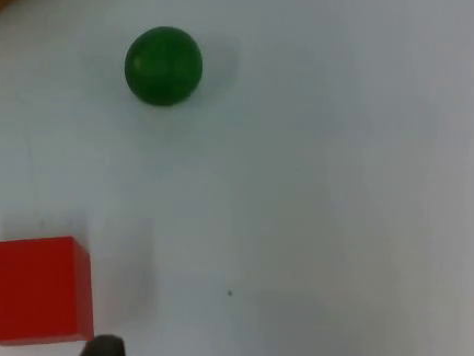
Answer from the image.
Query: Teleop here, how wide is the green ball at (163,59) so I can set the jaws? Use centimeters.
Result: around 4.2 centimeters
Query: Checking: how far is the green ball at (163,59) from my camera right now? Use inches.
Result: around 14.1 inches
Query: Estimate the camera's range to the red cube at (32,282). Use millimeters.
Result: around 318 millimeters
